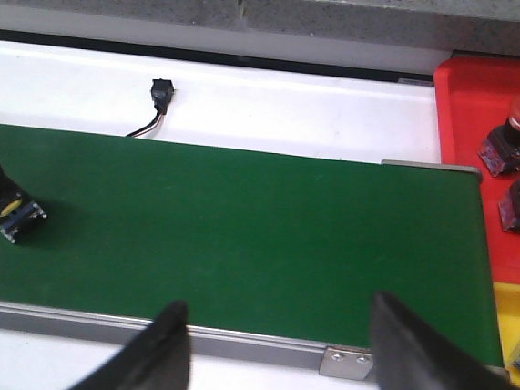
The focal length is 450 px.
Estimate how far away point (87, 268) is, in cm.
30.8
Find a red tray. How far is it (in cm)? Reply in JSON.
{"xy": [476, 88], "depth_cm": 48.2}
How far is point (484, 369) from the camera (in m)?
0.078
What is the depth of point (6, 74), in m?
0.508
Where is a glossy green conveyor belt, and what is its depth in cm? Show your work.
Position in the image: (279, 245)
Endpoints: (49, 215), (489, 270)
Size in the image = sqrt((489 - 49)^2 + (270 - 215)^2) = 443 px
True size: about 31.5 cm
Depth = focal length * true size / size in the image = 450 * 31.5 / 443 = 32.0 cm
